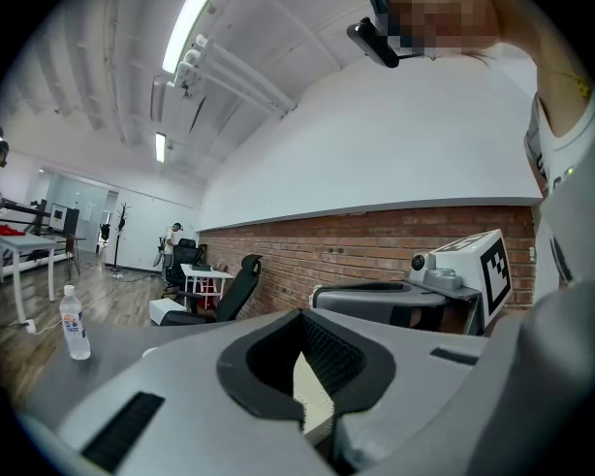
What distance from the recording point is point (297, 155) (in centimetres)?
115.9

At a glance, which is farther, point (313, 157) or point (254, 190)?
point (254, 190)

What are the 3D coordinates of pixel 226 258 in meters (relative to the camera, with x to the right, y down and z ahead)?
(-1.100, 0.316, 2.123)

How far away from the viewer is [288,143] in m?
1.306

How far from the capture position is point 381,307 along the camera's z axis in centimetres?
9.8

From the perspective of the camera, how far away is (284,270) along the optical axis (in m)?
1.204

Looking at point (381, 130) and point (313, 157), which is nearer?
point (381, 130)

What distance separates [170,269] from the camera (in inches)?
84.75

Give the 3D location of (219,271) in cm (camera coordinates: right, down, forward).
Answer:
(-113.6, 49.7, 196.3)

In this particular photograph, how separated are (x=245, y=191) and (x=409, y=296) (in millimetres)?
1904

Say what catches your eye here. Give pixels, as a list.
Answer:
- box (311, 389)

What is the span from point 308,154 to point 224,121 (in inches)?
85.40

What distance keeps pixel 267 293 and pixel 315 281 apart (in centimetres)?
54.9

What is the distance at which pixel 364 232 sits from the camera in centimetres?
81.4

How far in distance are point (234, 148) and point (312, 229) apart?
288.2 centimetres

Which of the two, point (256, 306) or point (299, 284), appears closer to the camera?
point (299, 284)

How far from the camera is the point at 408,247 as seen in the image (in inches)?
25.11

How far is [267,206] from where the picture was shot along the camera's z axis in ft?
4.295
